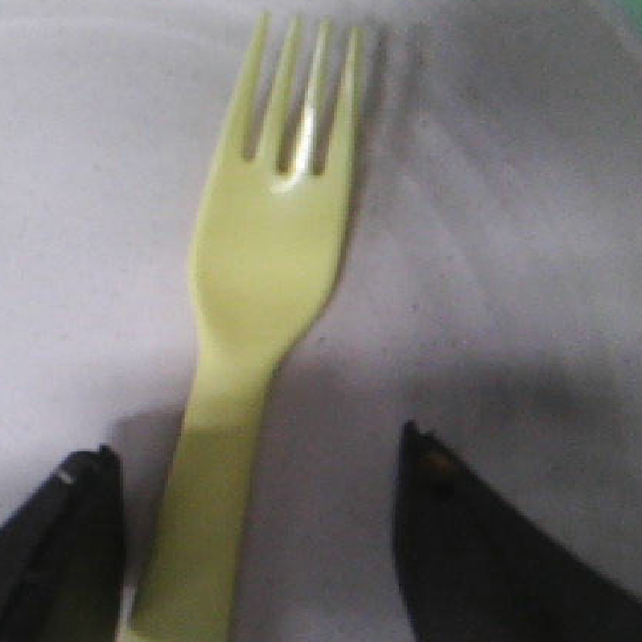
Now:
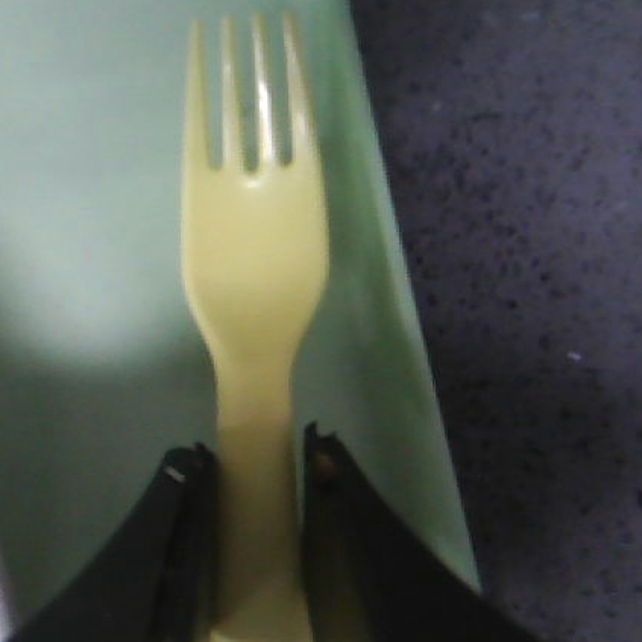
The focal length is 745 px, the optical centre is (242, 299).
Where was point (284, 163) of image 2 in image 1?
moved
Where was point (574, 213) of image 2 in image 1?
out of view
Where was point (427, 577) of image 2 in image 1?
on the gripper
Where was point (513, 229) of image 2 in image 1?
out of view
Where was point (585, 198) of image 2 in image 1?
out of view
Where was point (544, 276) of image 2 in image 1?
out of view
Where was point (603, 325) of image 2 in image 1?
out of view
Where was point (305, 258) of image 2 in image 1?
moved
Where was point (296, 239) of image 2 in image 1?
moved
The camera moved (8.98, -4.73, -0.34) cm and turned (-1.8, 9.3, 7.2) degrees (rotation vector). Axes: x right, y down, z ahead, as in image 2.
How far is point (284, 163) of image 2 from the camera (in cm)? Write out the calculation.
In image 1: it moved, so can't triangulate
Estimated depth: about 12.8 cm
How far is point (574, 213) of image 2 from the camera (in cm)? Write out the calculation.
In image 1: out of view, so can't triangulate
Estimated depth: about 15.4 cm
